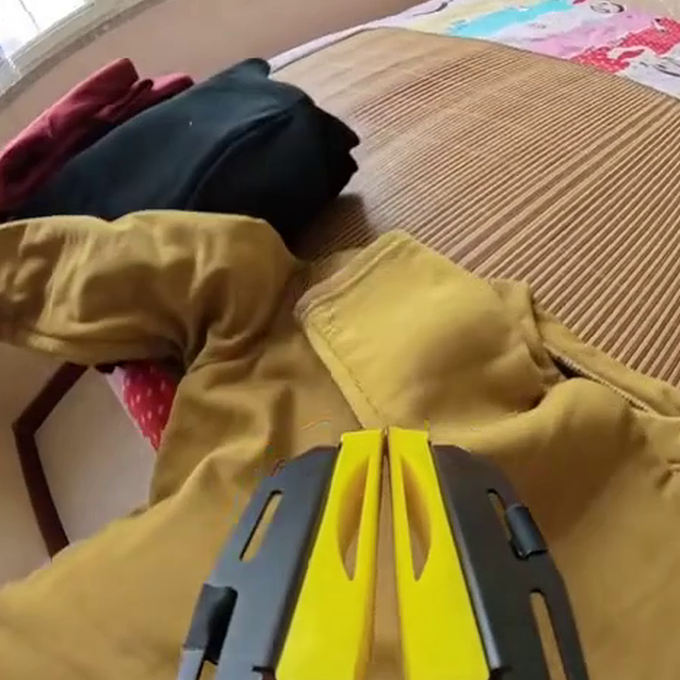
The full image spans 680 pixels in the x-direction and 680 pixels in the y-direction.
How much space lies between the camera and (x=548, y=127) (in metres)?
0.45

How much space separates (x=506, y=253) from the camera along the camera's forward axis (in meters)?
0.33

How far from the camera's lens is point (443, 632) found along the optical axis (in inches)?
2.15

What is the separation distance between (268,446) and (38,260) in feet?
0.83

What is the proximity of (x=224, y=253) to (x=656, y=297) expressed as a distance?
0.33m

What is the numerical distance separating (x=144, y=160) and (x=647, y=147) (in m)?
0.55

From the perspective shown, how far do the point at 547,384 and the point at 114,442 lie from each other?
1197mm

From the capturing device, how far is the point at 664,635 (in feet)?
0.42

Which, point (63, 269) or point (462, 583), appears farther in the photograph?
point (63, 269)

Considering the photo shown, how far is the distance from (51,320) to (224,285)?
0.14 metres

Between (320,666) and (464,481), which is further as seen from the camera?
(464,481)

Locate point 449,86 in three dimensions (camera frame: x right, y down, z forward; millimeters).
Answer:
(153, -398, 567)

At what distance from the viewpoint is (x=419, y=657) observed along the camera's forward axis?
51 millimetres

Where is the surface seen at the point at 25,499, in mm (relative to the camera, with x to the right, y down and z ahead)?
(-951, 399, 949)

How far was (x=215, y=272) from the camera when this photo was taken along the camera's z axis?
277 millimetres

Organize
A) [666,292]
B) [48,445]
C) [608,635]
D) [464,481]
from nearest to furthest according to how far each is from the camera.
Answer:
[464,481]
[608,635]
[666,292]
[48,445]

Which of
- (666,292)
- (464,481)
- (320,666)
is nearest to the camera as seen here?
(320,666)

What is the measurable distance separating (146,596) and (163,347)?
18.3cm

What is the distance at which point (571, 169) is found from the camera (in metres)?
0.39

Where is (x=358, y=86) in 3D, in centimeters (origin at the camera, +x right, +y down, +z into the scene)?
(2.1, -42.7, 63.2)

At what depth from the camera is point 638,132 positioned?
0.42 meters

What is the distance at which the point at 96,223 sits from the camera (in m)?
0.29

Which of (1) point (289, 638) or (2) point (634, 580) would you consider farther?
(2) point (634, 580)
